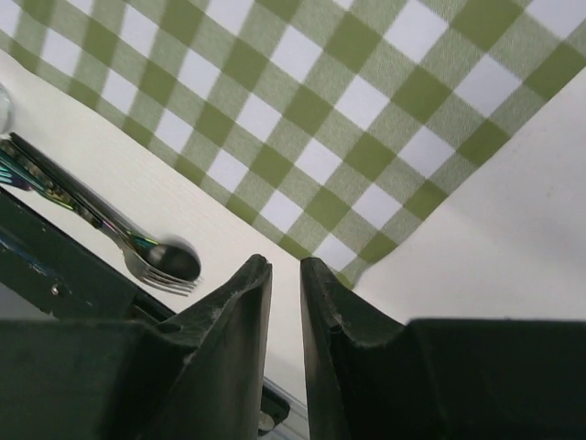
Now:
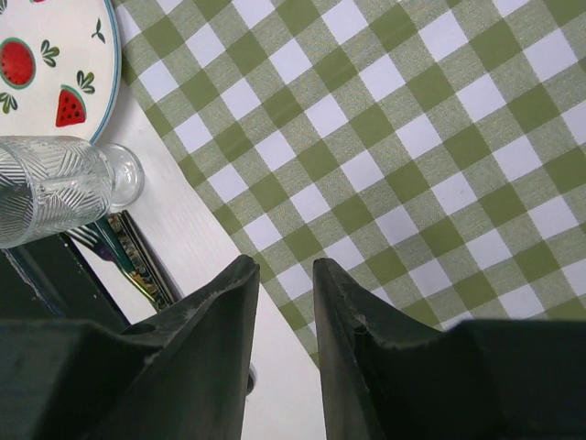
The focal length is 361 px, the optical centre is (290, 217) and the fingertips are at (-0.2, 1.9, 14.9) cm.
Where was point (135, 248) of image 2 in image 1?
[34, 165]
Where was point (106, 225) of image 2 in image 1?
[5, 154]
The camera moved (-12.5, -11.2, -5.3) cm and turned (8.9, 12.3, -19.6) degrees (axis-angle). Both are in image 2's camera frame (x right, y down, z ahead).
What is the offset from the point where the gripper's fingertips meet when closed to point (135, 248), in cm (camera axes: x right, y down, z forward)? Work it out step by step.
Same point in image 1: (34, 165)
Lens distortion: small
Corrected for the turn = (34, 165) rotated by (-8.9, -12.3, 19.6) degrees = (-62, 106)
Shift in x = -62 - 135 = -197 px
Pixels from centre = -62 - 290 = -352 px
Depth = (focal length × move right - pixels from centre × move ahead) / shift = (361 × (-12.5) - (-352) × (-5.3)) / (-197) = (-4512.5 - 1865.6) / (-197) = -6378.1 / (-197) = 32.4 cm
Right of the camera ≈ -14.1 cm
Down from the camera ≈ 2.9 cm
From the fingertips = (right, down, depth) - fingertips = (-14.1, 2.9, 32.4) - (-0.2, 1.9, 14.9) = (-13.9, 1.0, 17.5) cm
Between the fingers? no
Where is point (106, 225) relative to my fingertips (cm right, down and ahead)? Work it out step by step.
Same point in image 1: (5, 154)
Lens distortion: small
Corrected for the turn = (5, 154) rotated by (-8.9, -12.3, 19.6) degrees = (-92, 81)
Shift in x = -92 - 106 = -198 px
Pixels from centre = -92 - 290 = -382 px
Depth = (focal length × move right - pixels from centre × move ahead) / shift = (361 × (-12.5) - (-382) × (-5.3)) / (-198) = (-4512.5 - 2024.6) / (-198) = -6537.1 / (-198) = 33.0 cm
Right of the camera ≈ -17.0 cm
Down from the camera ≈ 0.7 cm
From the fingertips = (right, down, depth) - fingertips = (-17.0, 0.7, 33.0) - (-0.2, 1.9, 14.9) = (-16.8, -1.2, 18.1) cm
Between the fingers? no
